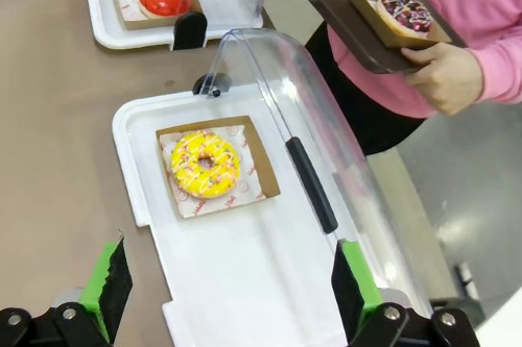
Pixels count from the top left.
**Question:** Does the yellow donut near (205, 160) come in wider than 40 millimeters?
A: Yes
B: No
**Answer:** A

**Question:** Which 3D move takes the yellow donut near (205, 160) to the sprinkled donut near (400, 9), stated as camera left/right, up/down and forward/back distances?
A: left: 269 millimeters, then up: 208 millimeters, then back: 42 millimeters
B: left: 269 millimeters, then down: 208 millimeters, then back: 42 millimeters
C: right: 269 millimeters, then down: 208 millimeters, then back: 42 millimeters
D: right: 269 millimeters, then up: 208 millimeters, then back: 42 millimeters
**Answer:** D

